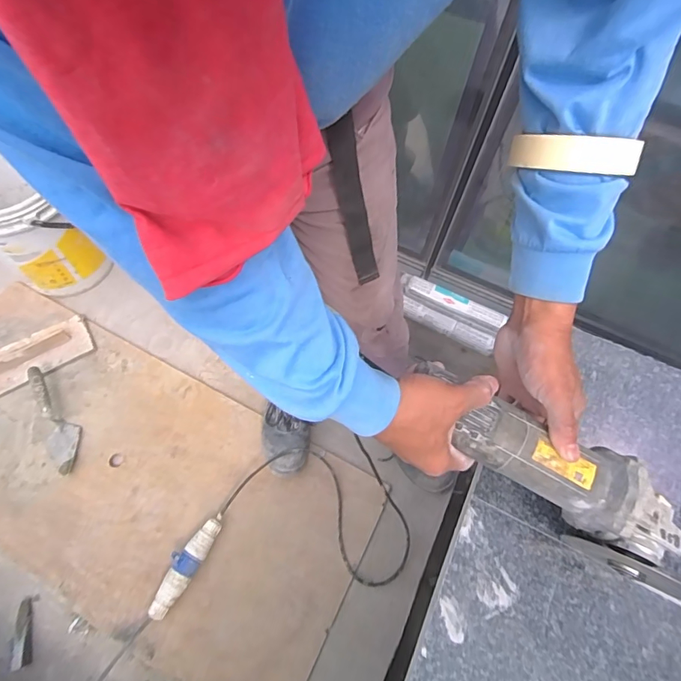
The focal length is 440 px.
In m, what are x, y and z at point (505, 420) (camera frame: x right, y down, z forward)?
(0.140, 0.068, 0.377)

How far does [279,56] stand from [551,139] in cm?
24.4

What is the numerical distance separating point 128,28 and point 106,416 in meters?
1.133

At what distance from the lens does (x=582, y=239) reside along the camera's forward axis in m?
0.353

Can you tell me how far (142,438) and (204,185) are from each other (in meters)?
1.021

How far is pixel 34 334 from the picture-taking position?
116.4cm

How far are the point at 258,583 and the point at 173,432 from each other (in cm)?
40.2

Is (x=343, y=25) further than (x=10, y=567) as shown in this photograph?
No

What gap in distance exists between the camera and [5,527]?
0.986 metres

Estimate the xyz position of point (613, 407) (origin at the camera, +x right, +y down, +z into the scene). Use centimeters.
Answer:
(31.4, 7.7, 51.4)

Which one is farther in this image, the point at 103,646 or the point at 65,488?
the point at 65,488

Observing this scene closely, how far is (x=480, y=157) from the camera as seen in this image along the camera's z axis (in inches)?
28.64

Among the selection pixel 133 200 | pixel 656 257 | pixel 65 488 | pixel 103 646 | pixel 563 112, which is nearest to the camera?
pixel 133 200

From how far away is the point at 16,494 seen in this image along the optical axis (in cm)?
101.7

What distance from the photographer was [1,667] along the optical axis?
86.5cm

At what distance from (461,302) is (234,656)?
0.880 metres

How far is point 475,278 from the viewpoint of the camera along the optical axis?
3.260 ft

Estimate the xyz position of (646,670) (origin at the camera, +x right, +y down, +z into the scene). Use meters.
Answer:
(0.275, 0.296, 0.407)

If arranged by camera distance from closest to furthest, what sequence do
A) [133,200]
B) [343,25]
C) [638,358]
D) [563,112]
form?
[133,200]
[343,25]
[563,112]
[638,358]

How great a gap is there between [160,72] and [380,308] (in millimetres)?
541

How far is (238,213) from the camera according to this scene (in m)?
0.235

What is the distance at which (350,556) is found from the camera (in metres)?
0.992

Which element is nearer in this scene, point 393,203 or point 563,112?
point 563,112
